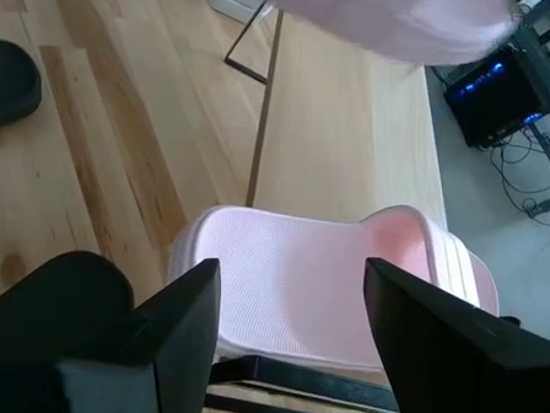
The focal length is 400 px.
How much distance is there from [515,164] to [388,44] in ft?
10.430

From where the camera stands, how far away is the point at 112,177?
14.51 inches

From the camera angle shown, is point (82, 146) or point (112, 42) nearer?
point (82, 146)

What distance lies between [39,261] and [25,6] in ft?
0.887

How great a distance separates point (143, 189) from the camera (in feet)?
1.247

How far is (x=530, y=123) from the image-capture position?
8.708ft

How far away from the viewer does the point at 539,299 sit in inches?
97.74

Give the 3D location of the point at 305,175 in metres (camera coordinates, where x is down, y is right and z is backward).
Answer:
(-0.023, 0.022, -0.295)

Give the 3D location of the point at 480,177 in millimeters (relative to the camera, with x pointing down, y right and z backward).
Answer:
(-195, 1388, -2728)

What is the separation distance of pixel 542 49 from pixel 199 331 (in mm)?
3269

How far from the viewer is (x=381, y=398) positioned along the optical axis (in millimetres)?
204

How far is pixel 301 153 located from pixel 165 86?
227mm

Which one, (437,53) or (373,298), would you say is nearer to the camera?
(373,298)

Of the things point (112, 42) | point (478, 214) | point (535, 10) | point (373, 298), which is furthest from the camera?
point (535, 10)

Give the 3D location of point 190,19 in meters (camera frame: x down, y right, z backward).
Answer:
(-0.248, -0.112, -0.520)

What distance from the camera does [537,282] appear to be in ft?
8.359

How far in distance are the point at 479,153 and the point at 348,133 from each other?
9.490 ft

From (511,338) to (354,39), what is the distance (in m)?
0.190

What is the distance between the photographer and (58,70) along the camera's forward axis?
382 mm

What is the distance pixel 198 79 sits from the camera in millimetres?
481

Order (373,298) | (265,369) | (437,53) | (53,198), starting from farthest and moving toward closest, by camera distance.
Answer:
1. (53,198)
2. (437,53)
3. (265,369)
4. (373,298)

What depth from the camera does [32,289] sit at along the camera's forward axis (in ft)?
0.898

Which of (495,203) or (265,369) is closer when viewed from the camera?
(265,369)
